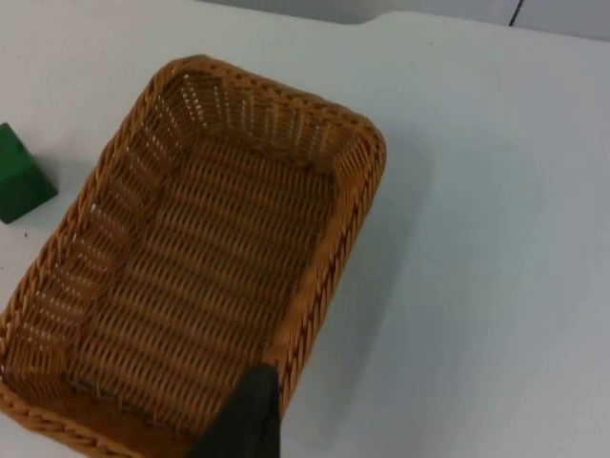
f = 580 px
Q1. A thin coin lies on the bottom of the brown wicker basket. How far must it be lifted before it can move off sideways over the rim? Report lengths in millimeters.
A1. about 56 mm

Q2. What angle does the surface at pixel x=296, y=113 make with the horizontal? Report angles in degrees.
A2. about 73°

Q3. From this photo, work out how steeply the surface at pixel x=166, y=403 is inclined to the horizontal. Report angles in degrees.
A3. about 1°

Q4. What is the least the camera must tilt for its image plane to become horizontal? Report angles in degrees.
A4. about 24°

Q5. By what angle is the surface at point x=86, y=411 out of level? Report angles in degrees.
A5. about 72°

